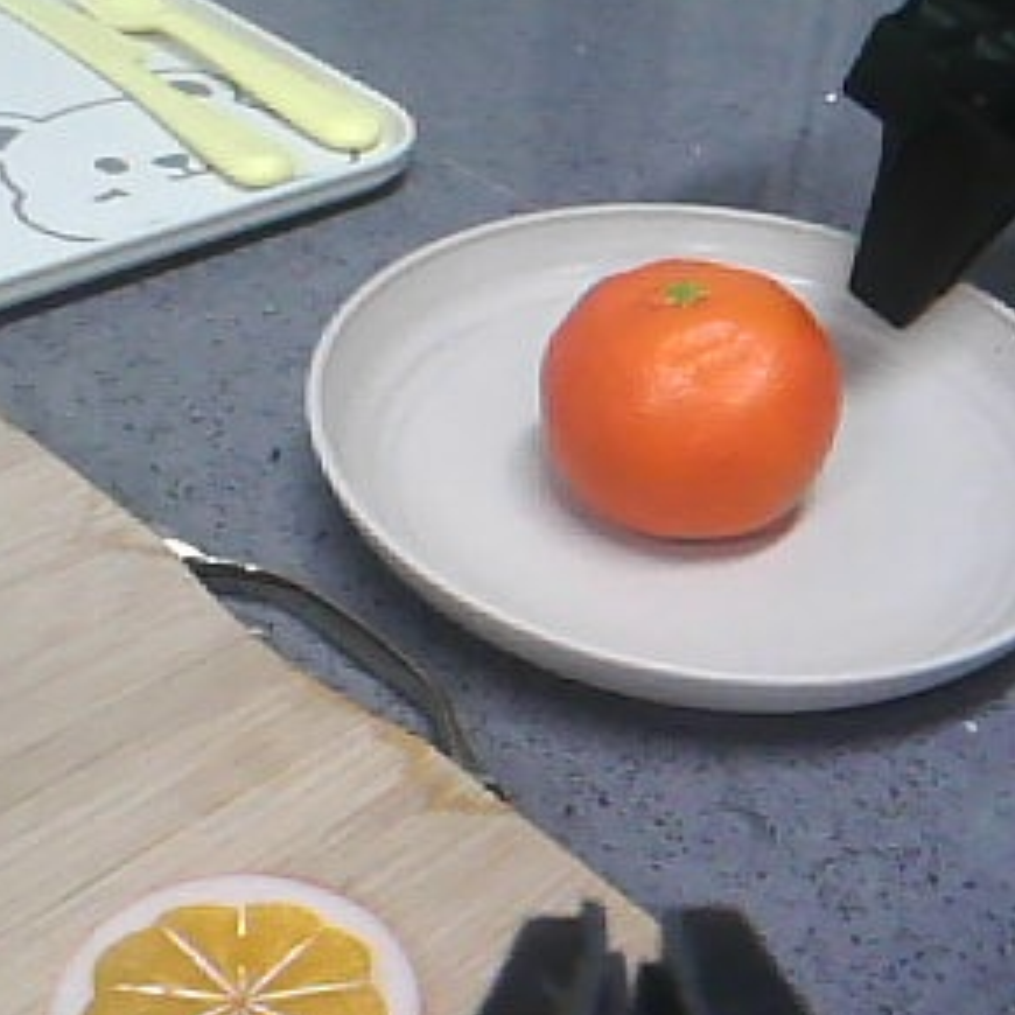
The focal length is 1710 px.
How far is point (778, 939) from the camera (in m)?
0.33
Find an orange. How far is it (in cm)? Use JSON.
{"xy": [691, 379], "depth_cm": 38.6}
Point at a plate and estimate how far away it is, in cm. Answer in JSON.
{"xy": [957, 519], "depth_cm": 43.5}
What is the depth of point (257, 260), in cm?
50.2
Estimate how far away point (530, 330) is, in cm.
47.5
